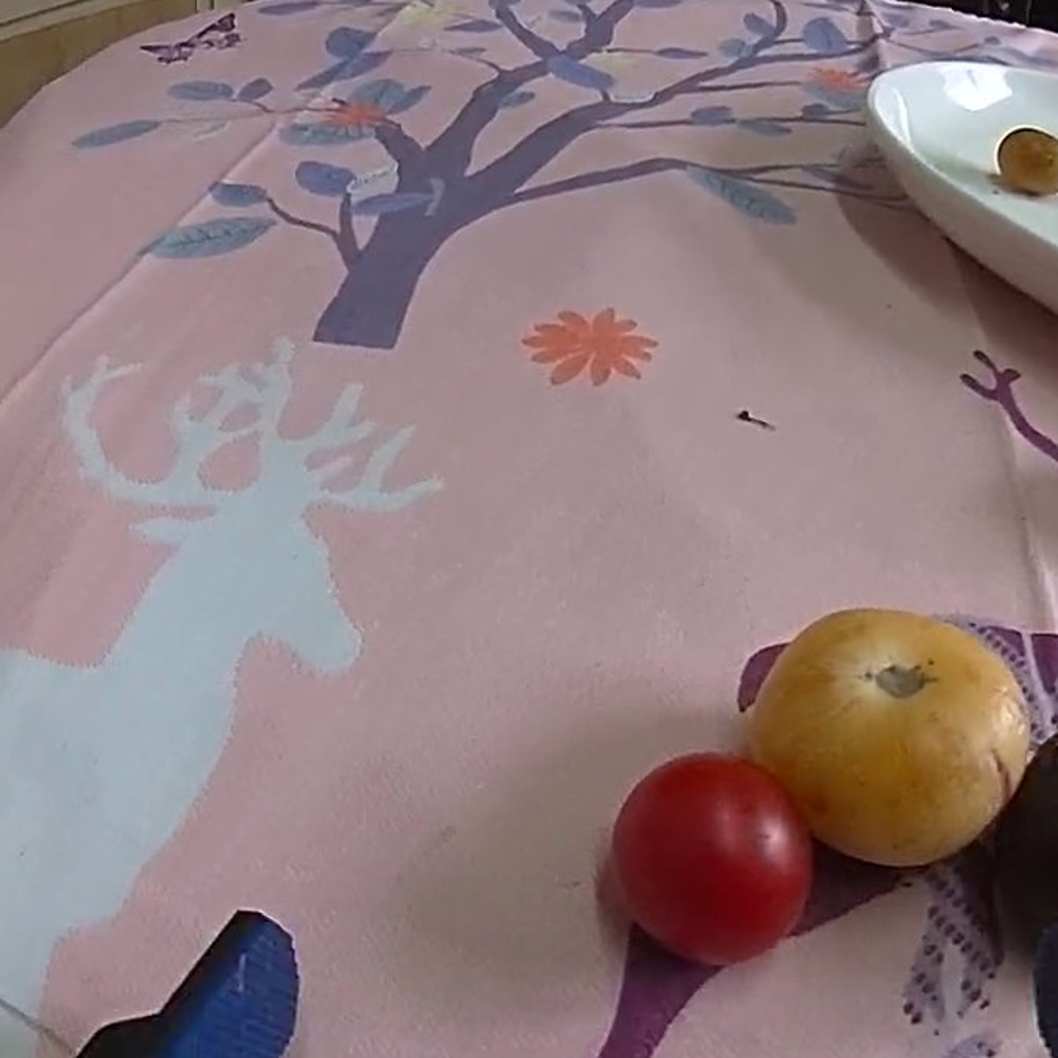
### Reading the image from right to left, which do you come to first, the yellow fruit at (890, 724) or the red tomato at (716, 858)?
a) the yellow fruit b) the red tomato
a)

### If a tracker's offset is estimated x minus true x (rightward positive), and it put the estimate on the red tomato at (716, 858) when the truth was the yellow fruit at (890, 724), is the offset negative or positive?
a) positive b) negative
b)

